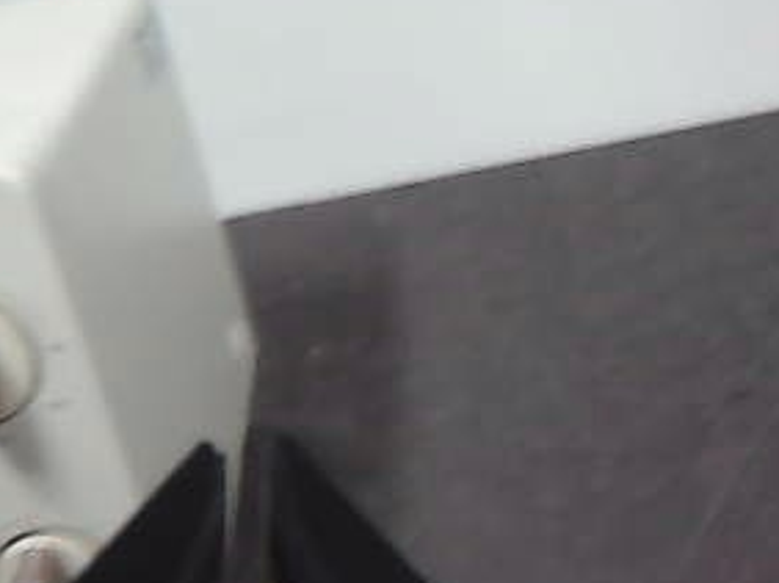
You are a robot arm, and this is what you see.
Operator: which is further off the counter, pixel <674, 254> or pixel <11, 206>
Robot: Pixel <11, 206> is higher.
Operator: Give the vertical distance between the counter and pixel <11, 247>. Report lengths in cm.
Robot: Its height is 18.4 centimetres.
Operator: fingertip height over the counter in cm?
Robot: I'd estimate 22.6 centimetres.
